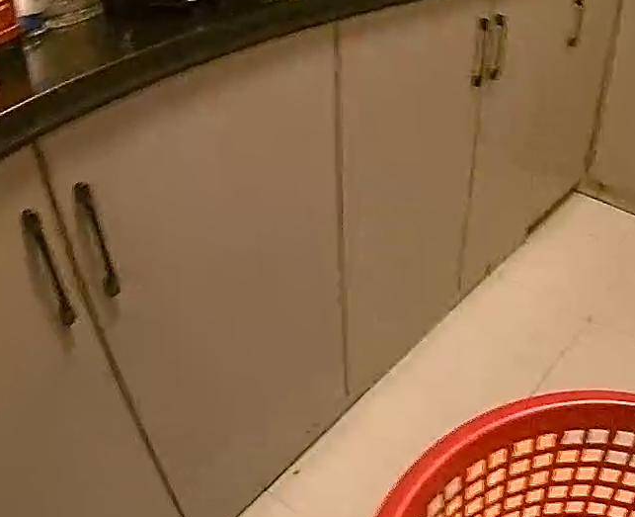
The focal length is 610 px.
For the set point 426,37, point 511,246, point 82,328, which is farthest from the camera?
point 511,246

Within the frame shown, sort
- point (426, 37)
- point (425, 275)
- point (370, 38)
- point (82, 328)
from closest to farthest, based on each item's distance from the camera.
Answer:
point (82, 328)
point (370, 38)
point (426, 37)
point (425, 275)

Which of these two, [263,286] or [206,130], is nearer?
[206,130]

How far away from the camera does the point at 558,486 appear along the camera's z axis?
0.827 ft

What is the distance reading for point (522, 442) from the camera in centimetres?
23.6

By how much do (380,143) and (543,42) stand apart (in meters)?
0.533

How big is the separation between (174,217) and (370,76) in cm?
32.7

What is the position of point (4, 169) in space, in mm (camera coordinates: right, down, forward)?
(-257, -83, 450)

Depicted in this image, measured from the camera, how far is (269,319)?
0.811 m

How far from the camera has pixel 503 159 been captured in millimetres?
1206

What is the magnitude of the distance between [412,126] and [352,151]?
0.472 feet

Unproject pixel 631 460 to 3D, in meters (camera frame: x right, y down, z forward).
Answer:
(0.141, 0.087, 0.236)

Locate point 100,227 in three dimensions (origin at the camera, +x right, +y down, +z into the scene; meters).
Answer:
(-0.199, -0.034, 0.534)

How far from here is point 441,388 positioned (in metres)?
1.142

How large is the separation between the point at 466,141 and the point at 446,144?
6.8 cm

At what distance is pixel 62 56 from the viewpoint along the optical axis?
1.723 feet

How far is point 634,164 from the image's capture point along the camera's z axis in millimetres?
1570

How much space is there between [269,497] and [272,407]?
19.6cm

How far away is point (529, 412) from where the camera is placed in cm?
23.0

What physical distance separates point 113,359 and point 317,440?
0.541m

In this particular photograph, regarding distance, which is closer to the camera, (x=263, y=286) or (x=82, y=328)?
(x=82, y=328)

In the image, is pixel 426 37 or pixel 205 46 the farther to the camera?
pixel 426 37

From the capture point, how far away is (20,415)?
538 mm
